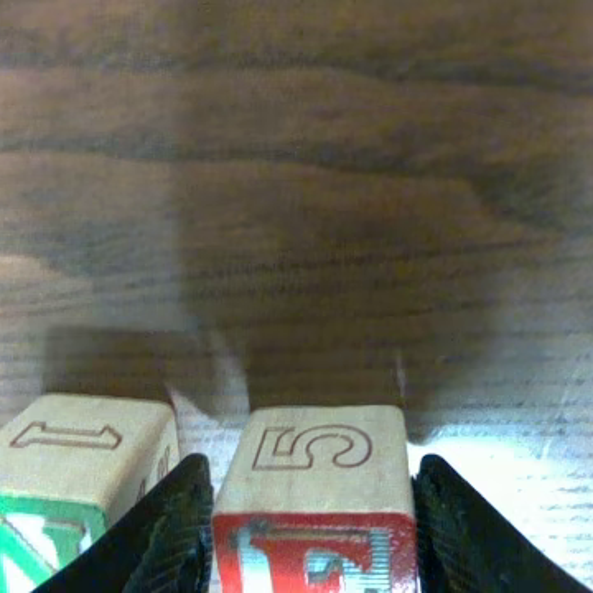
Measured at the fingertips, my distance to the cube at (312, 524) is 20 mm.
